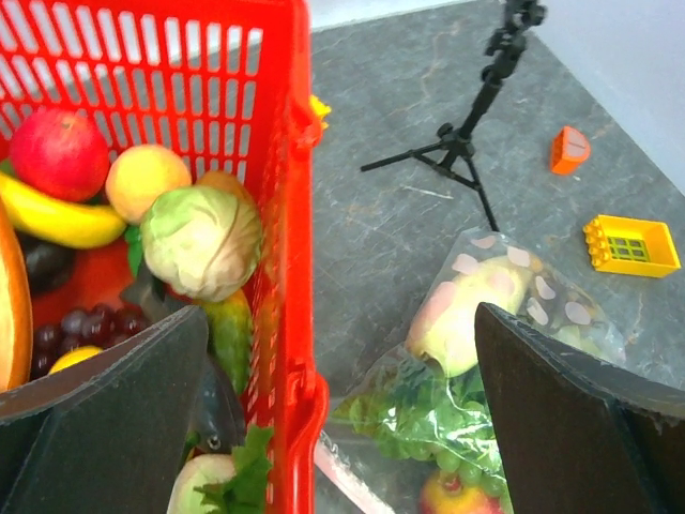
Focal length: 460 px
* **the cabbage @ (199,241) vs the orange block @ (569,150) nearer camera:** The cabbage
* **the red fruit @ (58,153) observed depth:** 38.4 cm
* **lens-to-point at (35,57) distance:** 36.7 cm
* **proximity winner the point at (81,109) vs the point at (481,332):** The point at (481,332)
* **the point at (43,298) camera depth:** 42.9 cm
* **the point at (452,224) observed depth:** 57.0 cm
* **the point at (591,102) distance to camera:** 72.9 cm
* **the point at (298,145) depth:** 27.6 cm
